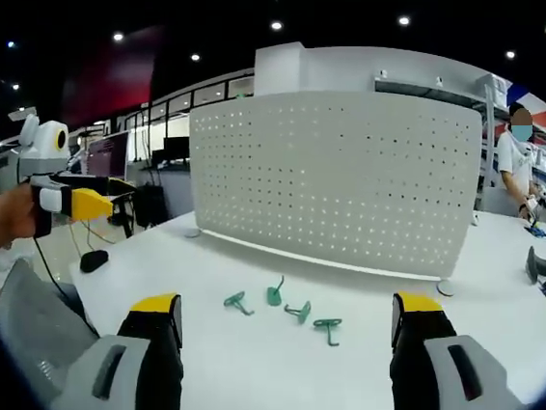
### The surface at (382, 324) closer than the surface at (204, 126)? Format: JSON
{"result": true}

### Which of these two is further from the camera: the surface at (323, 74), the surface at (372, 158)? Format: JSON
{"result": "surface at (323, 74)"}

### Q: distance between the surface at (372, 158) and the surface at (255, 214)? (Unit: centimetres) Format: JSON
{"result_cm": 29.7}

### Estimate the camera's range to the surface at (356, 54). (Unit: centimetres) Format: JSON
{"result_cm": 211.1}

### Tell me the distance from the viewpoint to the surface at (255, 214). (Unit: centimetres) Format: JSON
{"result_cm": 49.5}

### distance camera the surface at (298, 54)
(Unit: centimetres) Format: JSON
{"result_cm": 222.2}

